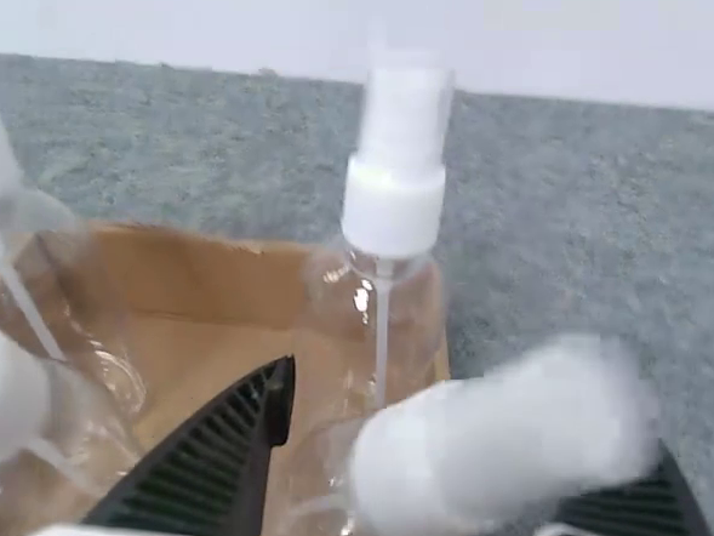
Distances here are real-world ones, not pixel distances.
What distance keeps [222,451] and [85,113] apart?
30.5 centimetres

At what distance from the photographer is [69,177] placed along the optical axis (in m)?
0.30

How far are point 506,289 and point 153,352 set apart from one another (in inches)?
6.28

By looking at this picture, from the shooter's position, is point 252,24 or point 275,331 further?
point 252,24

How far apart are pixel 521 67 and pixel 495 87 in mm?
22

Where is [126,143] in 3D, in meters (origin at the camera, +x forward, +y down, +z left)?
(0.320, -0.073, 0.134)

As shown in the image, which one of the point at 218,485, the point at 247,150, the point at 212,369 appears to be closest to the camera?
the point at 218,485

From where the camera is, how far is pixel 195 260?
0.22m

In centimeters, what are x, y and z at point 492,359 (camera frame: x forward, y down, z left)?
(23.4, 3.9, -5.8)

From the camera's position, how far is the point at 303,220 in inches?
11.43

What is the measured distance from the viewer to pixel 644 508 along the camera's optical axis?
8.0 centimetres

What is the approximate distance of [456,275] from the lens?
0.864 ft

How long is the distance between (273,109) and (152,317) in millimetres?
168

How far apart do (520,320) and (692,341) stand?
0.251 feet

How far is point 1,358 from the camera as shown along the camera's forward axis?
0.349 feet

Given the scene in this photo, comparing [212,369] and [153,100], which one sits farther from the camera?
[153,100]

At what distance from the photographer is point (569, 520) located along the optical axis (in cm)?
7.9

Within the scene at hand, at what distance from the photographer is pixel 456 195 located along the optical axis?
30.6cm

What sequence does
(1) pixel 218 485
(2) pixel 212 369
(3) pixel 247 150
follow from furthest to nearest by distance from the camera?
(3) pixel 247 150, (2) pixel 212 369, (1) pixel 218 485

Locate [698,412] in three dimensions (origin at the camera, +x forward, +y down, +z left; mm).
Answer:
(223, 59, -139)

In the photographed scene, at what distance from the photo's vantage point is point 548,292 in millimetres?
255

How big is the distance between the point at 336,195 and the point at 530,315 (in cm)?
12.3

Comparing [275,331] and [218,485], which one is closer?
[218,485]
